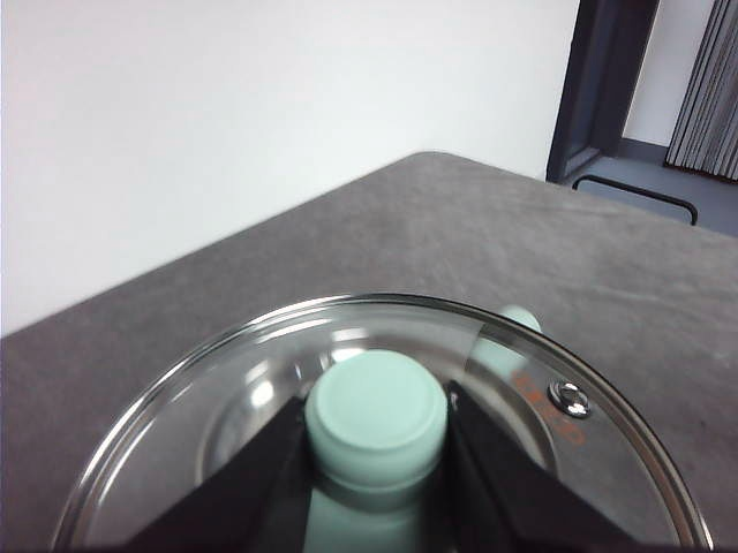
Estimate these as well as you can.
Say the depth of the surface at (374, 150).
82.9 centimeters
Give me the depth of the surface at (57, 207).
49.2 centimeters
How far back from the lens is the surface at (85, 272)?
53.5 centimeters
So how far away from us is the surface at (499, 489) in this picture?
7.8 centimeters
